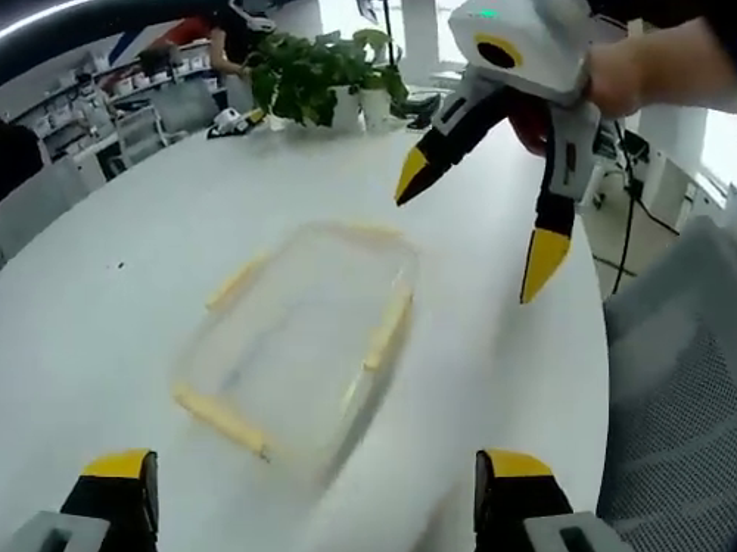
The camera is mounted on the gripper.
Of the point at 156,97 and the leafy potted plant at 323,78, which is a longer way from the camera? the point at 156,97
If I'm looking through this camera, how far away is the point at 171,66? ~2.811 m
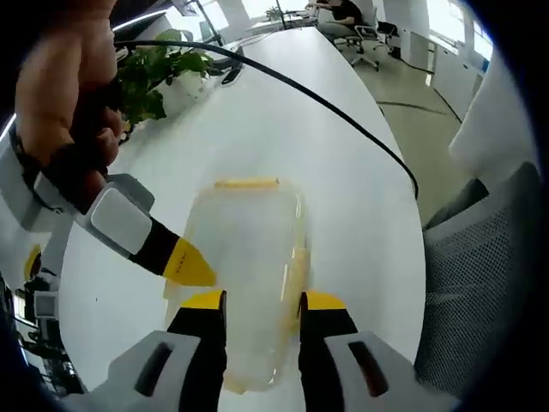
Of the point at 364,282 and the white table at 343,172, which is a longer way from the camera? the white table at 343,172
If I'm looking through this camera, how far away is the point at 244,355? ~0.152 m
